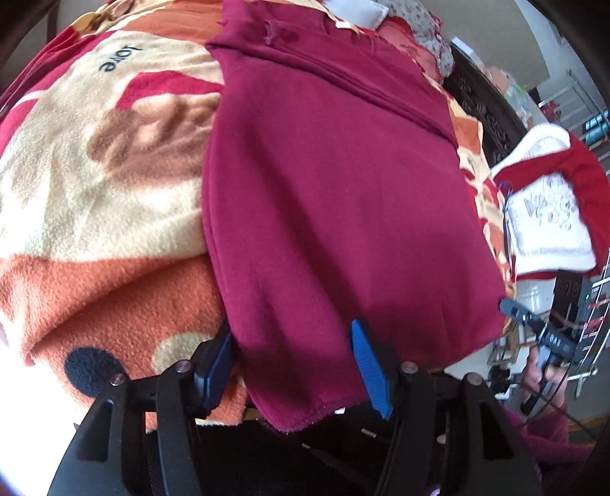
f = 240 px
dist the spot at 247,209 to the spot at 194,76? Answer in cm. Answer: Best guess: 15.2cm.
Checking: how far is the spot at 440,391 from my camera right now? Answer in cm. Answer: Looks like 6.2cm.
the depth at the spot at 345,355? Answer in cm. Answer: Looks like 11.5cm.
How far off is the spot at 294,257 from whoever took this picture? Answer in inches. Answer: I'd say 4.6in.
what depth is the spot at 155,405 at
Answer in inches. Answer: It's roughly 2.4in from the lens.
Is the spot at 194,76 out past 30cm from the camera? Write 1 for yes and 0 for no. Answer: 0
